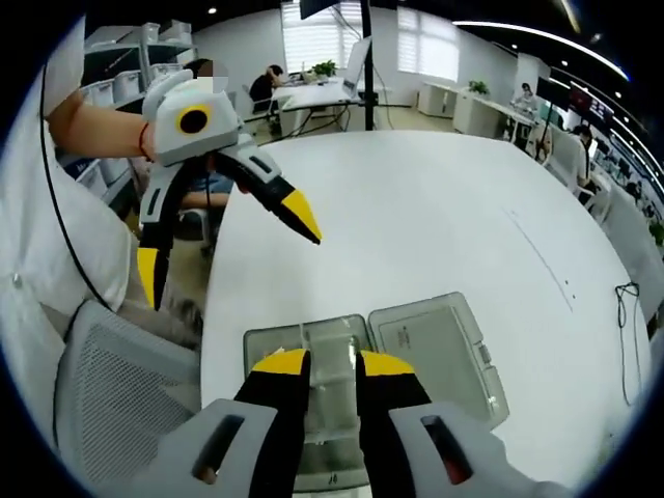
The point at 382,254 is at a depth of 302 mm.
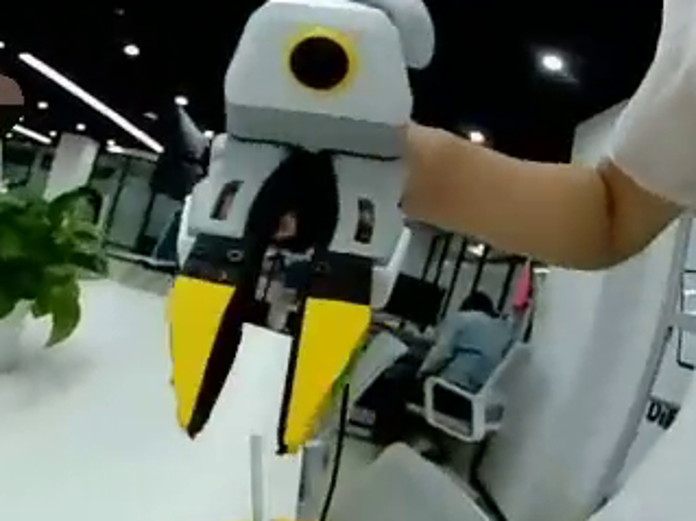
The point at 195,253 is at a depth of 154 mm.
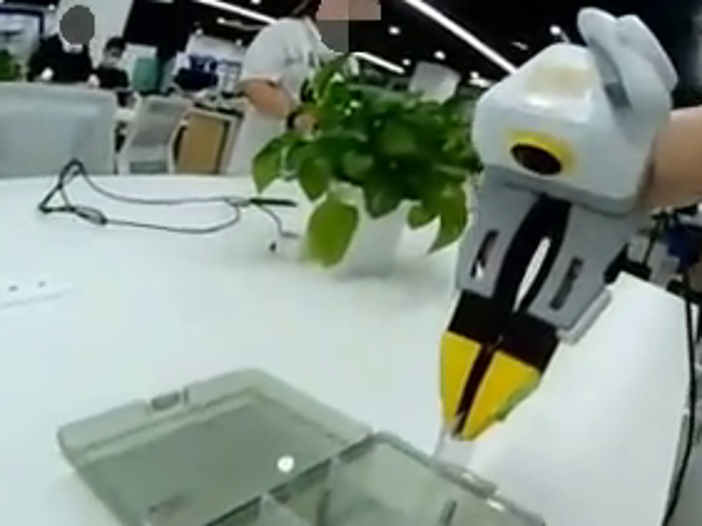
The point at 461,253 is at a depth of 258 mm.
